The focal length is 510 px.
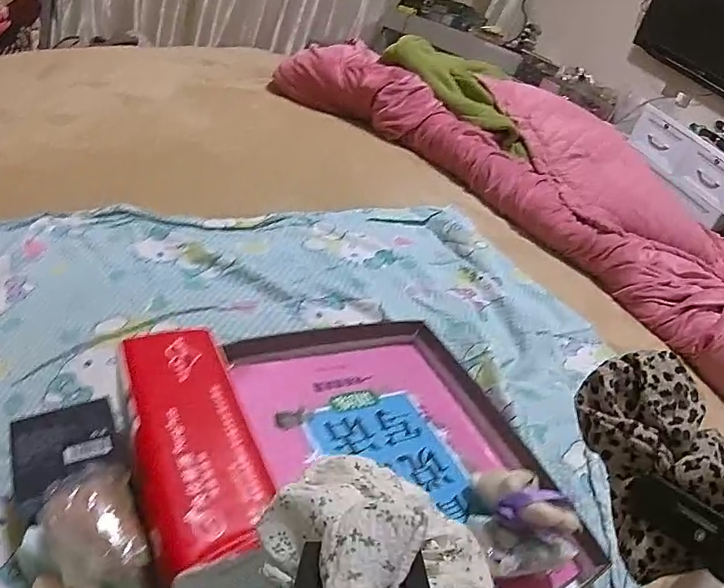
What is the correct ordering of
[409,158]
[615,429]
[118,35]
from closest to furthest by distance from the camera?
[615,429]
[409,158]
[118,35]

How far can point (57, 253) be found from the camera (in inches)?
19.88

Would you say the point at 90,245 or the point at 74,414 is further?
the point at 90,245

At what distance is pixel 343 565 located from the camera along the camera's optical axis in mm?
90

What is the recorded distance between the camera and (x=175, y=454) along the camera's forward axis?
0.256 metres

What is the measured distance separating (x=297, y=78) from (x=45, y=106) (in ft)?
1.894

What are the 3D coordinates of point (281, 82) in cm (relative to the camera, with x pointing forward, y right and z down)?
(120.3, -19.5, -54.0)

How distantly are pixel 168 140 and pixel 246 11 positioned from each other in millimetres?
2266

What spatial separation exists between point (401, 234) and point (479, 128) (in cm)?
48.4

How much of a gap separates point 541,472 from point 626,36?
265.9 cm

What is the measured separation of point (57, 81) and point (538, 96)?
117.8 cm

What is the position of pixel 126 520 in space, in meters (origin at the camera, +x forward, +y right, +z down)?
(0.217, -0.119, 0.106)

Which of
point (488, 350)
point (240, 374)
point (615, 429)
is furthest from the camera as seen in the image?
point (488, 350)

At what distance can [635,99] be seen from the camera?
7.190ft

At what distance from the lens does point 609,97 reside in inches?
89.14

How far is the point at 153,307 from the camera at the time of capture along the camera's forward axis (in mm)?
477

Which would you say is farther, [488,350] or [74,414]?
[488,350]

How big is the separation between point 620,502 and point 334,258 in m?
0.484

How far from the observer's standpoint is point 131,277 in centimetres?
50.5

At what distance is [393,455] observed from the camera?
400mm

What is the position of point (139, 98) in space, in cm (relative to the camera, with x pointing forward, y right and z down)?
(99.7, -47.1, -45.6)

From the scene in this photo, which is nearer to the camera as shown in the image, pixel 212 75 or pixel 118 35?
pixel 212 75

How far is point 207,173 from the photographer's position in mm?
747
